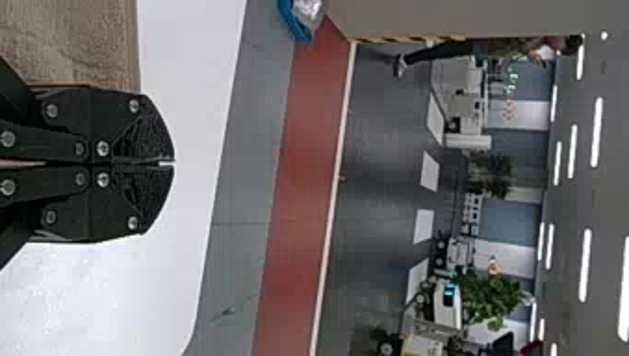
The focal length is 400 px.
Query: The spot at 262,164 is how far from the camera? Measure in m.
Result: 2.04 meters
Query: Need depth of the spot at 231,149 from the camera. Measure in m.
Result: 1.77 meters
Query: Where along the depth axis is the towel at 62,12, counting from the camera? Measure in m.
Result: 0.25 meters
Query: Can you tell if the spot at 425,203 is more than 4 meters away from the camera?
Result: yep
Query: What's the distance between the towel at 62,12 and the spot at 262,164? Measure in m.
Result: 1.79 meters
